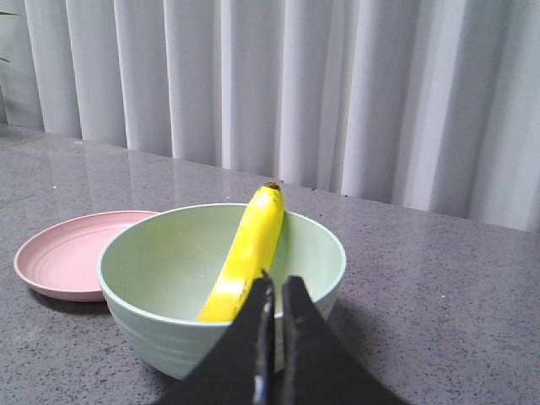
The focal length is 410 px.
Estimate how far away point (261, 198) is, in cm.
40.2
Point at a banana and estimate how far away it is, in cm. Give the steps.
Location: (245, 257)
Edge pixels: (230, 248), (271, 266)
Span in the image = sqrt((271 - 230)^2 + (266 - 248)^2) = 45 px
Physical span: about 4.0 cm
Distance = focal length * physical span / span in the image = 410 * 4.0 / 45 = 36.4 cm
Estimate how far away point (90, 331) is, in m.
0.380
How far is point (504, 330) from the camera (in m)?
0.397
